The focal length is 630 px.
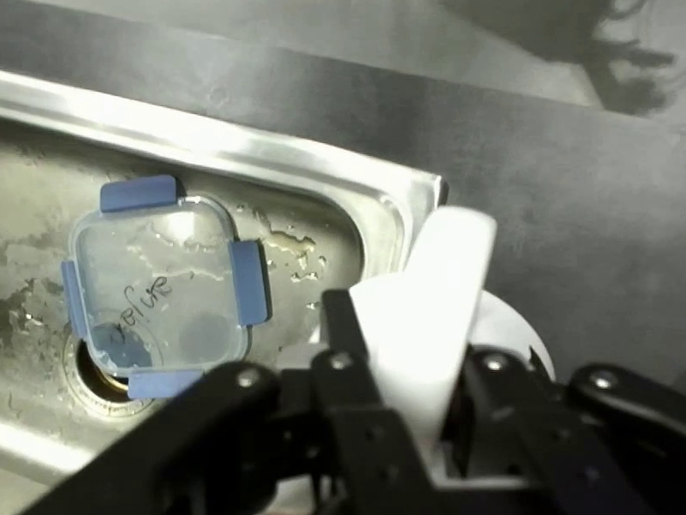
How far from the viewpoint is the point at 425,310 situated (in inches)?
5.78

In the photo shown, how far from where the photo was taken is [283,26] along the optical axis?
1.289m

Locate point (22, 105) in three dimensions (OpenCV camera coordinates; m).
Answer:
(-0.248, -0.118, 0.464)

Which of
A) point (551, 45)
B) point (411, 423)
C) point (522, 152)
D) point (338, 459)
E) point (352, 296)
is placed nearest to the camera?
point (338, 459)

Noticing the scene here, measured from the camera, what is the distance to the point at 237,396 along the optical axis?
4.37 inches

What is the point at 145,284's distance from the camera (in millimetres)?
606

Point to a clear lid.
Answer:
[158,276]

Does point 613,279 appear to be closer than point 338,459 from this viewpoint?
No

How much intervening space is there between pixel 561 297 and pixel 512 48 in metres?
0.929

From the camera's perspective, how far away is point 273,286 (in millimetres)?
598

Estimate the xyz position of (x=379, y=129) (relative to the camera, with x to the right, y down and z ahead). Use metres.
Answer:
(0.024, -0.088, 0.440)

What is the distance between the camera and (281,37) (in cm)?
129.2

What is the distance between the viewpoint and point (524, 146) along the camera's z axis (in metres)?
0.430

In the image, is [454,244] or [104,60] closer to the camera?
[454,244]

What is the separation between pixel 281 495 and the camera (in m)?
0.123

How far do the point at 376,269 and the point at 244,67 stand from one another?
0.172m

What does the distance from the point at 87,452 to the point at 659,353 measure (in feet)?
1.797

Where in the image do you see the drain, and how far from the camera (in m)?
[95, 378], 0.643 m

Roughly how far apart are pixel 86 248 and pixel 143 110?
21.9cm
